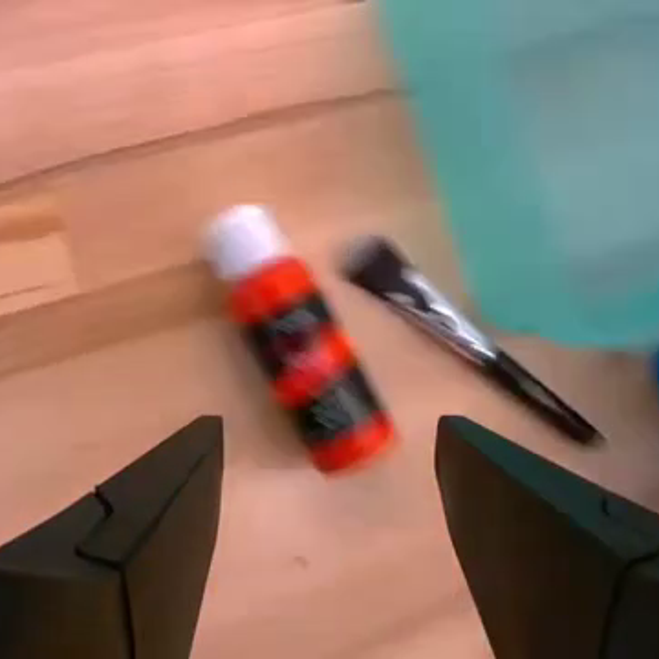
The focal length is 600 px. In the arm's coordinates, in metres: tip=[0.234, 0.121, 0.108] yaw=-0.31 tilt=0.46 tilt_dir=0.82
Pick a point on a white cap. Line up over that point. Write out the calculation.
White cap: pixel (246, 244)
Spot straight below the gripper: (242, 404)
Offset right in the image ≈ -0.002 m
Offset up in the image ≈ 0.058 m
Image right, in the arm's axes = (cos(yaw), sin(yaw)) = (cos(-0.31), sin(-0.31)) = (0.952, -0.305)
Image up, in the arm's axes = (-sin(yaw), cos(yaw)) = (0.305, 0.952)
Move = offset right × image right + offset up × image up = -0.002 × (0.952, -0.305) + 0.058 × (0.305, 0.952) = (0.016, 0.056) m
New position = tip + move = (0.234, 0.121) + (0.016, 0.056) = (0.250, 0.177) m
Distance to move = √(0.016² + 0.056²) = 0.058 m
Already lined up (within 0.02 m)? 0.058 ≥ 0.02, so no
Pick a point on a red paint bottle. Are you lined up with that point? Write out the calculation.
Red paint bottle: pixel (299, 341)
Spot straight below the gripper: (242, 404)
Offset right in the image ≈ 0.016 m
Offset up in the image ≈ 0.023 m
Image right, in the arm's axes = (cos(yaw), sin(yaw)) = (cos(-0.31), sin(-0.31)) = (0.952, -0.305)
Image up, in the arm's axes = (-sin(yaw), cos(yaw)) = (0.305, 0.952)
Move = offset right × image right + offset up × image up = 0.016 × (0.952, -0.305) + 0.023 × (0.305, 0.952) = (0.022, 0.017) m
New position = tip + move = (0.234, 0.121) + (0.022, 0.017) = (0.256, 0.138) m
Distance to move = √(0.022² + 0.017²) = 0.028 m
Lined up (within 0.02 m)? 0.028 ≥ 0.02, so no
